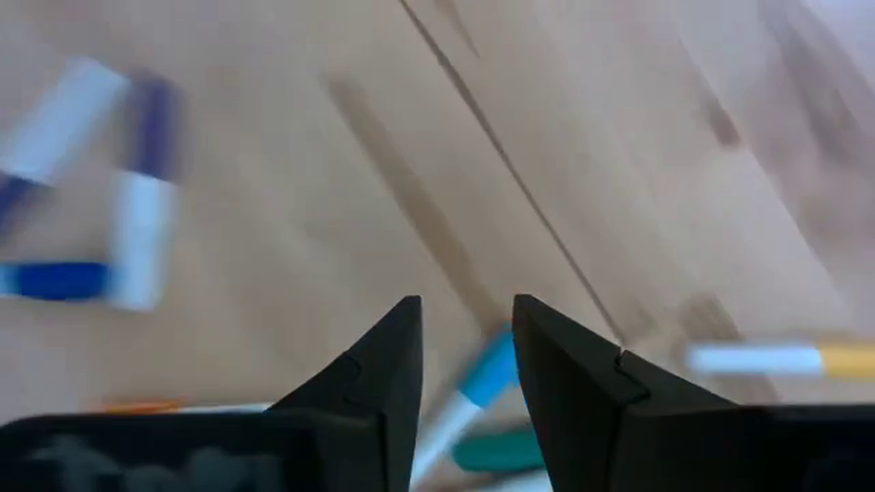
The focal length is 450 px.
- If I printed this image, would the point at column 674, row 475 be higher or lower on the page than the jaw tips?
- lower
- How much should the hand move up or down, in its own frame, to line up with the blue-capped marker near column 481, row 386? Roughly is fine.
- down by 57 millimetres
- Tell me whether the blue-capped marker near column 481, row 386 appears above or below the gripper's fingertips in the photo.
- below
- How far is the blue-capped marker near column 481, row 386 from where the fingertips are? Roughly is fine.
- 74 millimetres
